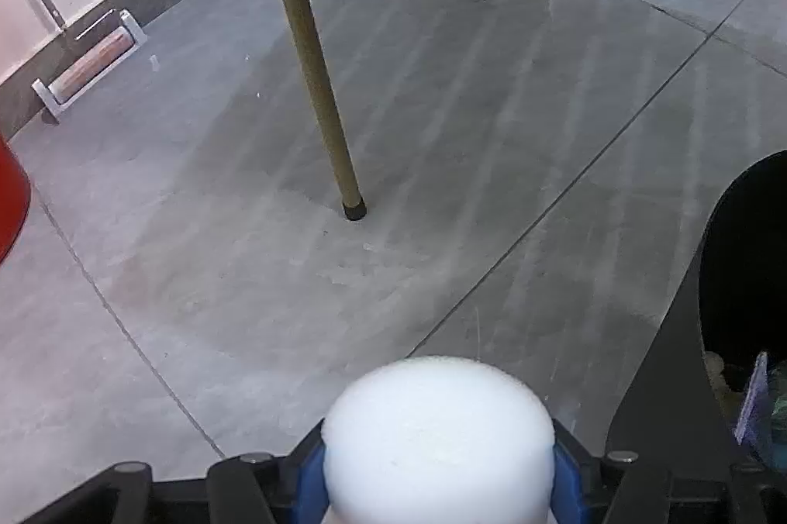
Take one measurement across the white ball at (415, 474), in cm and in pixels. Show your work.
True size ≈ 5.0 cm
Opposite edges: (325, 474), (553, 474)
Size in pixels = 553 − 325 = 228 px
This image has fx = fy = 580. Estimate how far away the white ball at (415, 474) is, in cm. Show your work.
Distance from the camera = focal length × true size / size in pixels = 580 × 5.0 / 228 = 12.7 cm
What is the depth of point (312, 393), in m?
0.52
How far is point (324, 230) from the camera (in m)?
0.60
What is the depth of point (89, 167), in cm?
70.0
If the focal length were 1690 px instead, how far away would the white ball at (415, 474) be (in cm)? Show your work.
Distance from the camera = focal length × true size / size in pixels = 1690 × 5.0 / 228 = 37.1 cm
